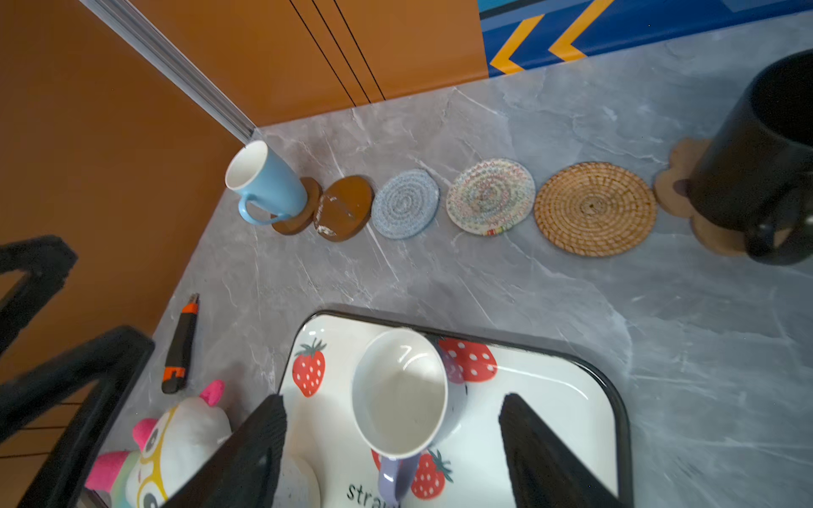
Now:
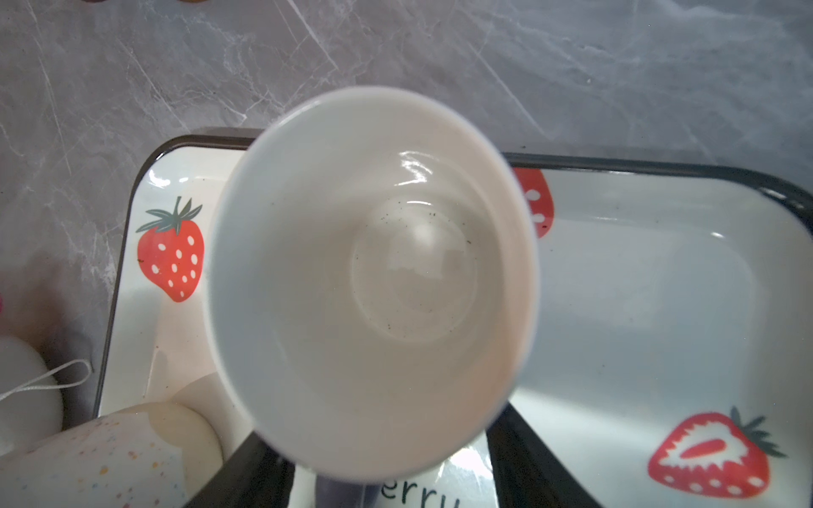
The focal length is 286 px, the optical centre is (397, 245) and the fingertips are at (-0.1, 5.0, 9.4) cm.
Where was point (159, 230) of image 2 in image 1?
[304, 355]
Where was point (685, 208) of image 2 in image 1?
[555, 370]
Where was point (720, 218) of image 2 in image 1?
[571, 378]
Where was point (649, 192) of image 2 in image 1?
[537, 361]
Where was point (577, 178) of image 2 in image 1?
[504, 351]
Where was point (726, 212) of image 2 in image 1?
[571, 375]
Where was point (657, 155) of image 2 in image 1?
[545, 340]
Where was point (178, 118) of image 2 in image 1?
[319, 296]
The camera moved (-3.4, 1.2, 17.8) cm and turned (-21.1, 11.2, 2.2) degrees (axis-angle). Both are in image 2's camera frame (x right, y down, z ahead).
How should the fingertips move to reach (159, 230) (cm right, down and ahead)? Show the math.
Match in image 1: (304, 355)
Lens distortion: small
Corrected for the turn = (304, 355) rotated by (21.1, -11.2, -2.2) degrees = (249, 253)
Shift in x = 249 − 159 = 90 px
Pixels from centre = 249 − 397 = -148 px
Depth = (focal length × move right − pixels from centre × move ahead) / shift = (286 × (-3.4) − (-148) × 17.8) / 90 = (-972.4 − (-2634.4)) / 90 = 1662 / 90 = 18.5 cm
Right of the camera = (x − centre x) × depth / focal length = (159 − 397) × 18.5 / 286 = -15.4 cm
Down from the camera = (y − centre y) × depth / focal length = (230 − 245) × 18.5 / 286 = -1.0 cm
From the fingertips = (right, down, depth) − fingertips = (-15.4, -1.0, 18.5) − (-0.1, 5.0, 9.4) = (-15.3, -6.0, 9.1) cm
Would the fingertips close on that exact spot? no
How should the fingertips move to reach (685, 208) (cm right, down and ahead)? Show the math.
Match in image 1: (555, 370)
Lens distortion: small
Corrected for the turn = (555, 370) rotated by (21.1, -11.2, -2.2) degrees = (481, 248)
Shift in x = 481 − 685 = -204 px
Pixels from centre = 481 − 397 = 84 px
Depth = (focal length × move right − pixels from centre × move ahead) / shift = (286 × (-3.4) − 84 × 17.8) / (-204) = (-972.4 − 1495.2) / (-204) = -2467.6 / (-204) = 12.1 cm
Right of the camera = (x − centre x) × depth / focal length = (685 − 397) × 12.1 / 286 = 12.2 cm
Down from the camera = (y − centre y) × depth / focal length = (208 − 245) × 12.1 / 286 = -1.6 cm
From the fingertips = (right, down, depth) − fingertips = (12.2, -1.6, 12.1) − (-0.1, 5.0, 9.4) = (12.3, -6.6, 2.7) cm
Would the fingertips close on that exact spot? no
